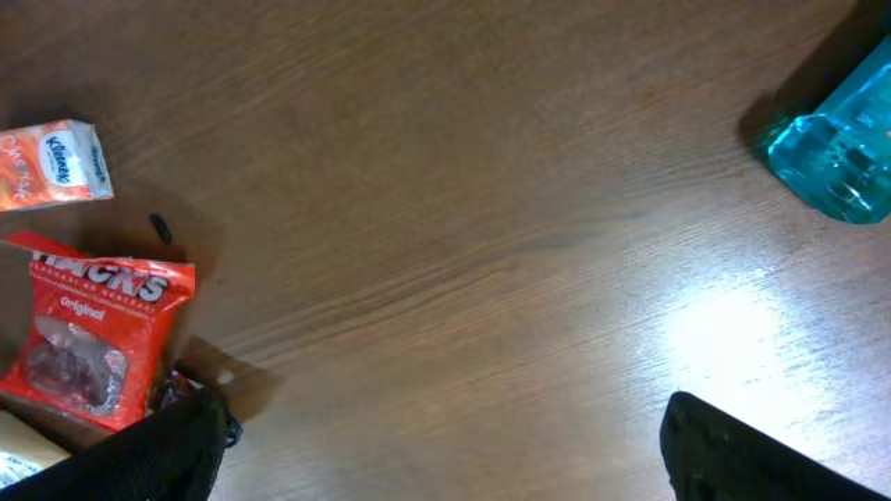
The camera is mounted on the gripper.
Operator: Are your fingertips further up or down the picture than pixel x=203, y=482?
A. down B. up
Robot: B.
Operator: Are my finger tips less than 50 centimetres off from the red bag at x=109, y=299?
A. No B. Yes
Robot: B.
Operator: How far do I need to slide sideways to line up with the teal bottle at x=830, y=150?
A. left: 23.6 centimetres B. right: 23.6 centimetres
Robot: B.
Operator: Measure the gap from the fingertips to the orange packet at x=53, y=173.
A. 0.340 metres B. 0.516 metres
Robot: A.
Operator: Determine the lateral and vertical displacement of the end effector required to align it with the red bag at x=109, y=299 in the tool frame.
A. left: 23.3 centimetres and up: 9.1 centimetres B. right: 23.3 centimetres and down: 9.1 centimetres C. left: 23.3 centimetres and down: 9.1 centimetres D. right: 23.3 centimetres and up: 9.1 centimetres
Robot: C.
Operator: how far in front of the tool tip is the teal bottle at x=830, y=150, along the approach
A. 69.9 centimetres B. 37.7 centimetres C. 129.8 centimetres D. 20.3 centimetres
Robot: D.
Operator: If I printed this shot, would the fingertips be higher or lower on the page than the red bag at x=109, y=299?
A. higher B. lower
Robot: B.
